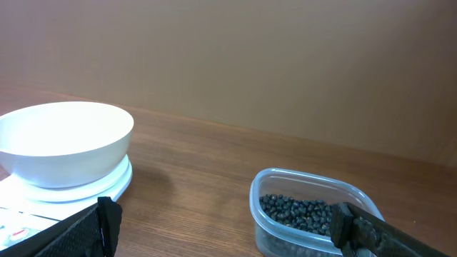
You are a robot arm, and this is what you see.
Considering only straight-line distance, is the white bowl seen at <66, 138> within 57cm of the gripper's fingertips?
yep
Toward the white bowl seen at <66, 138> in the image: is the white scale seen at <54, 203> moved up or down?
up
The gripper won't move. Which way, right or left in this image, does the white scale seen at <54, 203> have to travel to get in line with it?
right
